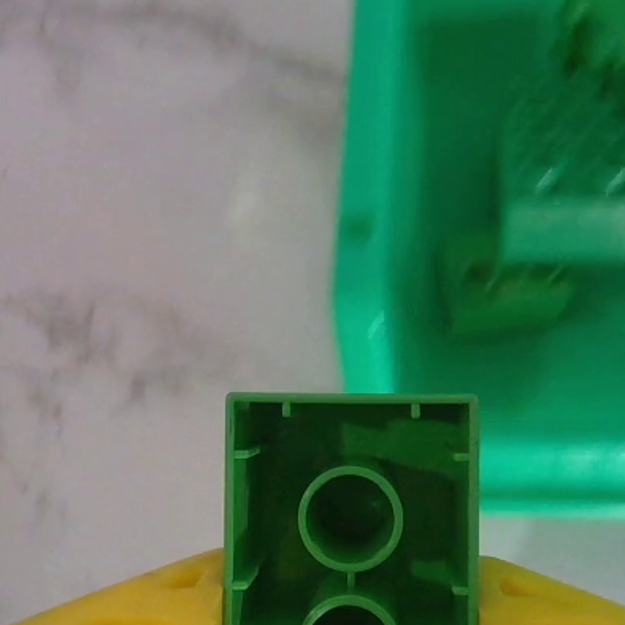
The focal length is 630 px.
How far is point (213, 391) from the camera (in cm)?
20.2
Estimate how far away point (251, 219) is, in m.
0.213
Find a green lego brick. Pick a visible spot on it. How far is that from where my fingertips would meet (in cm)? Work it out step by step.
Where the fingertips would meet: at (351, 590), depth ≈ 9.3 cm
Green lego brick: at (352, 511), depth ≈ 8.5 cm
Forward = object depth − fingertip depth = 8.5 − 9.3 = -0.8 cm
Right of the fingertips ≈ 0.0 cm
Down from the fingertips ≈ -1.4 cm
Total distance = √(forward² + right² + down²) = √((-0.8)² + 0.0² + (-1.4)²) = 1.6 cm
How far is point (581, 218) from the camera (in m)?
0.146
